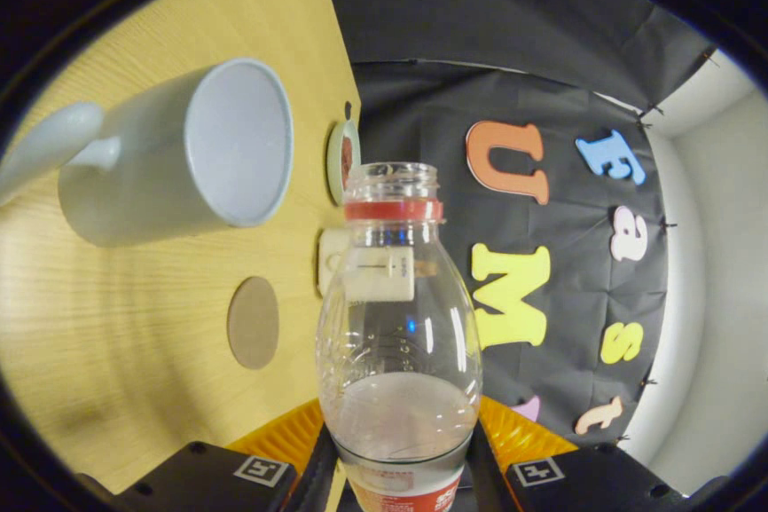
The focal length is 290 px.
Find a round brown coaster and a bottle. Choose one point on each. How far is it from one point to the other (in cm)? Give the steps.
Round brown coaster: at (252, 322), depth ≈ 28.0 cm
Bottle: at (400, 342), depth ≈ 8.7 cm
Gap in the image plane ≈ 16.3 cm
Depth gap = 28.0 − 8.7 = 19.3 cm
Distance = √(gap in the image plane² + depth gap²) = √(16.3² + 19.3²) = 25.3 cm
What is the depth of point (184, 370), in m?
0.171
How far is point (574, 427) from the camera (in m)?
0.921
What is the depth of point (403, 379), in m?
0.087
